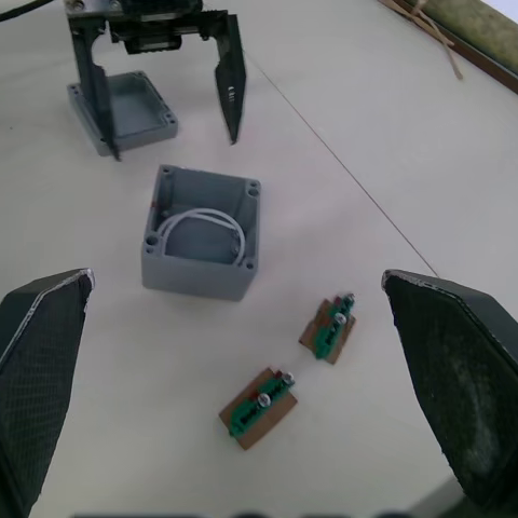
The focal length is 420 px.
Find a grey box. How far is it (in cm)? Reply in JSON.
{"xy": [196, 264], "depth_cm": 24.5}
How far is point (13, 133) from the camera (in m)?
0.340
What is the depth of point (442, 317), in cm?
7.8
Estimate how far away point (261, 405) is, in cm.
23.4
